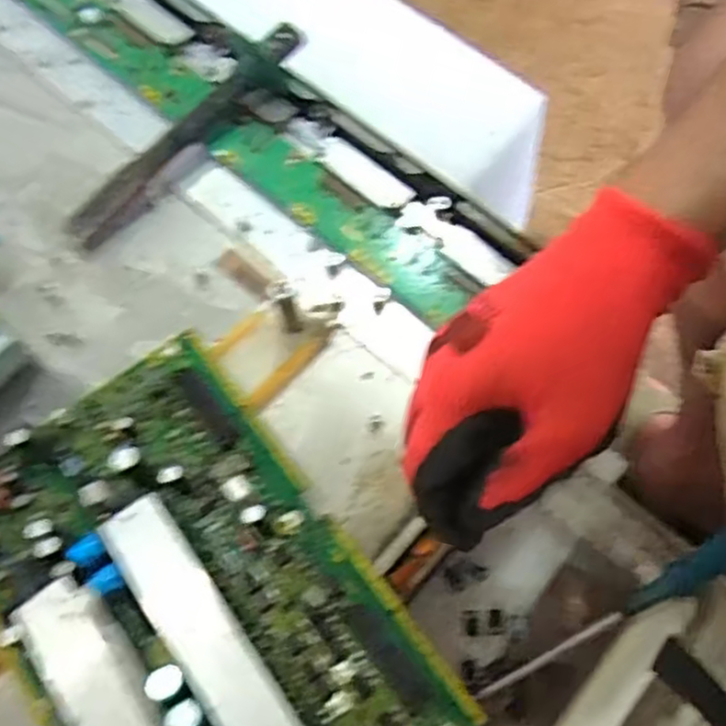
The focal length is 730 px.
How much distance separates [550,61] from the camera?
37.24 inches

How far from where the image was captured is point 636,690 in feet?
1.352

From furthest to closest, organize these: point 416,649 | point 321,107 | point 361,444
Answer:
point 321,107
point 361,444
point 416,649

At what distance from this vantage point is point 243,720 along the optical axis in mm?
349

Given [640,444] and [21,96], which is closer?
[21,96]

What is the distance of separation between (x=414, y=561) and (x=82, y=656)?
18.0 cm

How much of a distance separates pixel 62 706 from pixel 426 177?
0.388 m

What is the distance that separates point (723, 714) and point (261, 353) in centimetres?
33.2

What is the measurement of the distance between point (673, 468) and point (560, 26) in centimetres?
62.2

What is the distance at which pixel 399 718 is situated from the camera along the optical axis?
1.218 ft

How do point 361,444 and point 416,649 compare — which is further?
point 361,444

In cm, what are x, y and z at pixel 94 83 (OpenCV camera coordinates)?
(-20.3, -21.3, 57.2)

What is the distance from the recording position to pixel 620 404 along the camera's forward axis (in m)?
0.275

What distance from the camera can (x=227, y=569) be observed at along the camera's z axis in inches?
16.35

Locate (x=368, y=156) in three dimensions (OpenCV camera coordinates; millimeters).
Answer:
(5, -147, 527)

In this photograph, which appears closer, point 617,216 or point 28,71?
point 617,216

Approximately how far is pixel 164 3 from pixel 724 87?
447 mm

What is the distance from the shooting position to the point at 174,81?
1.835 ft

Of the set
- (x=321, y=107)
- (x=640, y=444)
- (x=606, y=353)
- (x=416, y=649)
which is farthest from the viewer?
(x=640, y=444)

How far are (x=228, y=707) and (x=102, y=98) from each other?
1.458 feet

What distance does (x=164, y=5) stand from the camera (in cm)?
58.8

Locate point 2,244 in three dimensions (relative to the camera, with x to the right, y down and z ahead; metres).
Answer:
(-0.251, -0.082, 0.525)

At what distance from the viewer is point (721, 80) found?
0.315m
